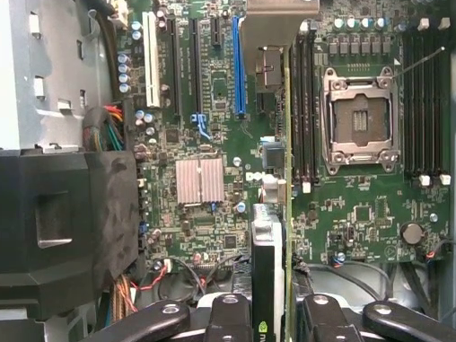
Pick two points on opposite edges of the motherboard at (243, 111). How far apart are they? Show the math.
Actual size ≈ 31.1 cm
Edge pixels: (124, 117), (448, 101)
Apparent size = √((448 − 124)² + (117 − 101)²) = 324 px
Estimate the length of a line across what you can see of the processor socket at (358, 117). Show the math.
Actual size ≈ 8.3 cm
Edge pixels: (358, 77), (360, 164)
Apparent size = √((360 − 358)² + (164 − 77)²) = 87 px
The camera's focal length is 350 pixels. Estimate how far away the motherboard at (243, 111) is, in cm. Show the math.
Depth = focal length × actual size ÷ apparent size = 350 × 31.1 ÷ 324 = 33.6 cm
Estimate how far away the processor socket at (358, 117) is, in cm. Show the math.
Depth = focal length × actual size ÷ apparent size = 350 × 8.3 ÷ 87 = 33.4 cm
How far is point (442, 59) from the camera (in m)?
0.34
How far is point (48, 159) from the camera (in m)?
0.20
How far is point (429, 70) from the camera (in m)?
0.34
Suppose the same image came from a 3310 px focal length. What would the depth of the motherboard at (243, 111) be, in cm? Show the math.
Depth = focal length × actual size ÷ apparent size = 3310 × 31.1 ÷ 324 = 317.7 cm
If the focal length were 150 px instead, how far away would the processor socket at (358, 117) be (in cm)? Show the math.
Depth = focal length × actual size ÷ apparent size = 150 × 8.3 ÷ 87 = 14.3 cm
